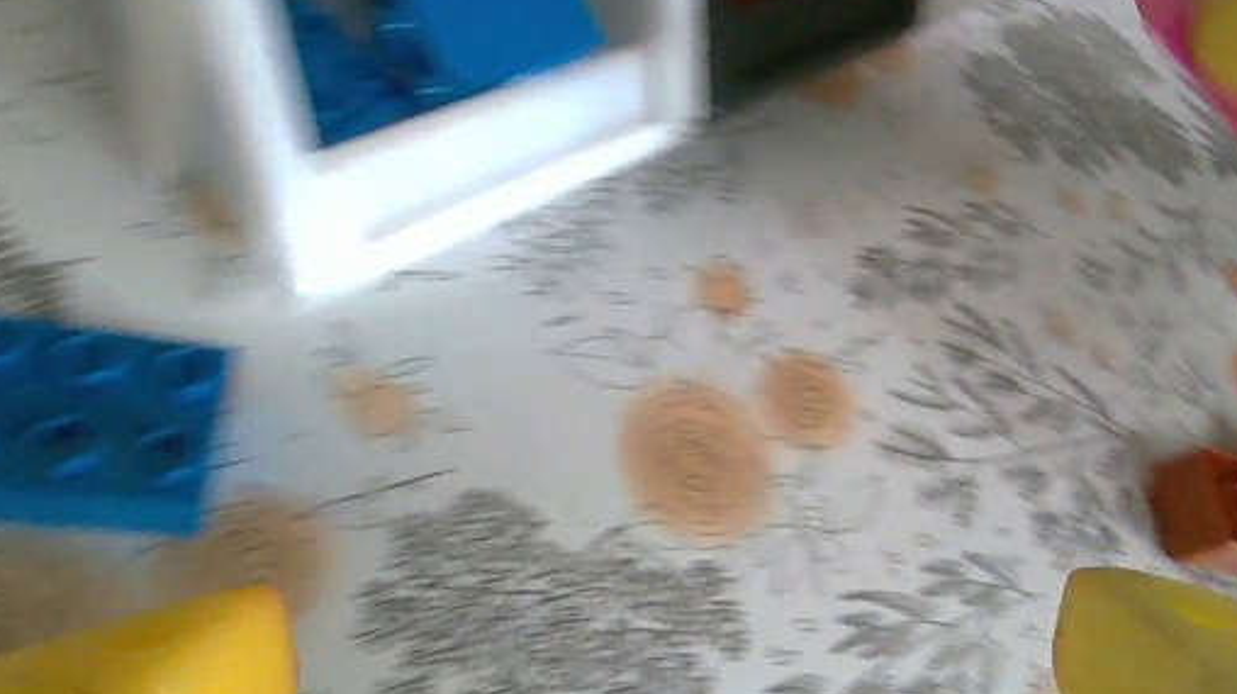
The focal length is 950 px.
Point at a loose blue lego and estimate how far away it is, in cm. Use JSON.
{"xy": [66, 420], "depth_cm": 15.9}
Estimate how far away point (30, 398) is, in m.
0.160
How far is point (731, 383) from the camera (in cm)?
25.4
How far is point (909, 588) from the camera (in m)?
0.244
